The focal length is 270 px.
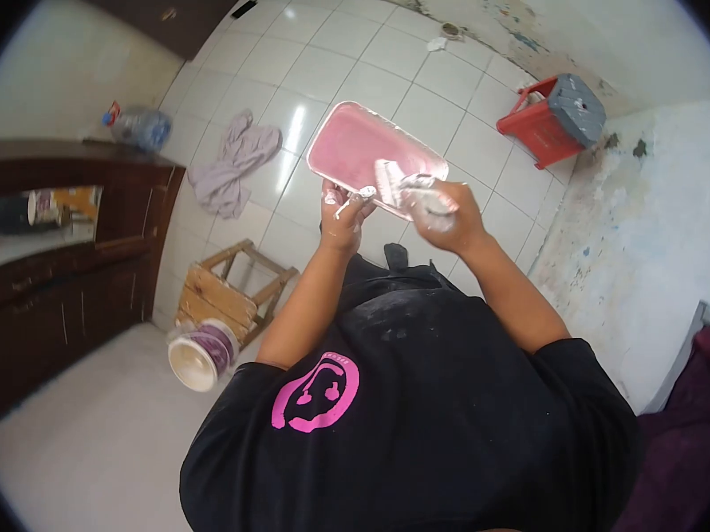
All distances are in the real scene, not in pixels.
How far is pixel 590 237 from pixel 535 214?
36.5 centimetres

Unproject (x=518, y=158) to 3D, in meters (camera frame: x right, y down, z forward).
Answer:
(0.844, -0.563, 1.152)

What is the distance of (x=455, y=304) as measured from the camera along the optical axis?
358 mm

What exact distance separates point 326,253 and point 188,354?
72.7 cm

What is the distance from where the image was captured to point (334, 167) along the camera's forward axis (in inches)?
15.73

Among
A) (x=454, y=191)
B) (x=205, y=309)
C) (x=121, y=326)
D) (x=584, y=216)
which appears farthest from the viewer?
(x=121, y=326)

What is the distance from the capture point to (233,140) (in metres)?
1.206

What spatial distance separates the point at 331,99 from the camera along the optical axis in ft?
3.818

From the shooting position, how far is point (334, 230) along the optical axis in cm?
36.2

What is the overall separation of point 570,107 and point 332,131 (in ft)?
3.285

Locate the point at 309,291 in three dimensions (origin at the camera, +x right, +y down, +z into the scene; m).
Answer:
(-0.063, 0.035, 0.374)

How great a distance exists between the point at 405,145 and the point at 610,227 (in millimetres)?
1097

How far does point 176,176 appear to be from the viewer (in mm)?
1212

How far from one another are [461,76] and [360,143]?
1171mm

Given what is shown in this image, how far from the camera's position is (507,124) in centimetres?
104.2

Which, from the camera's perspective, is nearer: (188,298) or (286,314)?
(286,314)

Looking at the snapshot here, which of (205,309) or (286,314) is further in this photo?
(205,309)

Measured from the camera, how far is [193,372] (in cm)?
72.6

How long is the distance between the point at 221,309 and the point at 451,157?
3.914ft

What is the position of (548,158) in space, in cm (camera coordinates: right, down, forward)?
(93.5, -53.4, 100.7)

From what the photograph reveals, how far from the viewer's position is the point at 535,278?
1197mm

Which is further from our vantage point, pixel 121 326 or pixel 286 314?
pixel 121 326

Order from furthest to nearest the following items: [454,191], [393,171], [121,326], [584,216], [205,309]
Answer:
[121,326] > [584,216] > [205,309] > [393,171] > [454,191]
